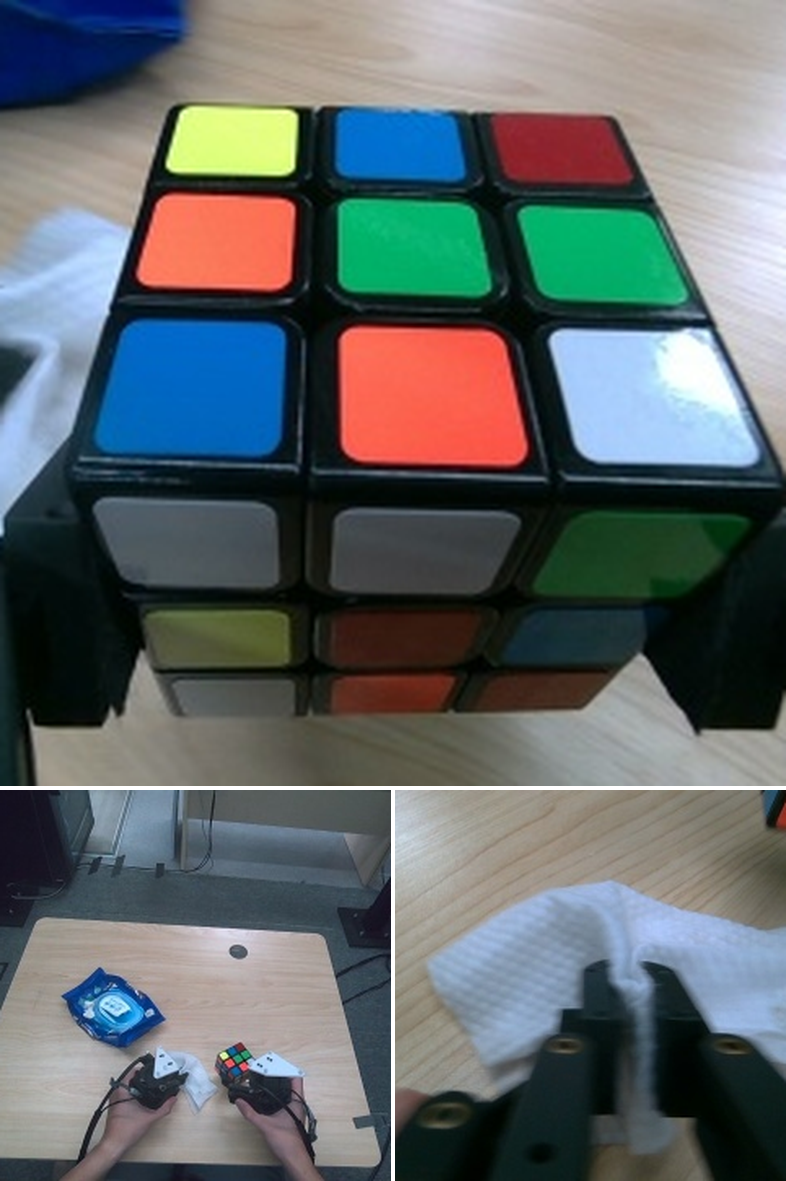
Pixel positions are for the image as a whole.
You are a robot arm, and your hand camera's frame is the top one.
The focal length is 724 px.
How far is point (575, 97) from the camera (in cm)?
24.8
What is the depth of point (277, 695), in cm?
8.8
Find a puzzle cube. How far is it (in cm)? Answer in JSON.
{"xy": [412, 263], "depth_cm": 7.0}
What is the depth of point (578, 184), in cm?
7.8
